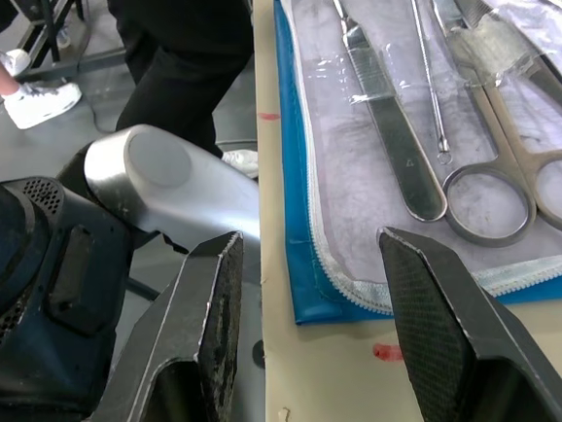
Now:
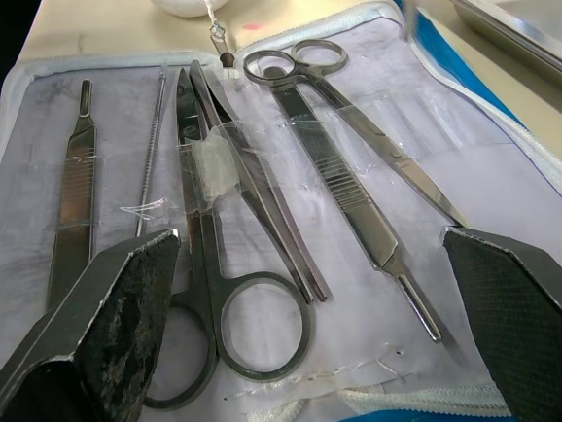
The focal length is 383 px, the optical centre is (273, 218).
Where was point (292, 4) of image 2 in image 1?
out of view
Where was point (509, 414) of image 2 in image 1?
on the gripper
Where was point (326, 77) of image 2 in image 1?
out of view
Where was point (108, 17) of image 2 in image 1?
out of view
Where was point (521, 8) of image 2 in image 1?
out of view
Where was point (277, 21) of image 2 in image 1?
out of view
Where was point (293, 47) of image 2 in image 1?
out of view
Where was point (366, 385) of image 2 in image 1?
out of view
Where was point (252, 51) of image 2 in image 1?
out of view
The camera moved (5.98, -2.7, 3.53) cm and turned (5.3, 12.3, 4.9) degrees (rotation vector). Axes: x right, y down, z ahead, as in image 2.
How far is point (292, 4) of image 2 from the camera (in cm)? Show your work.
Same point in image 1: out of view, so can't triangulate
Depth by eye: about 19.8 cm
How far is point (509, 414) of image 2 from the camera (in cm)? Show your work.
Same point in image 1: it moves with the camera, so can't triangulate
Depth by eye: about 7.2 cm
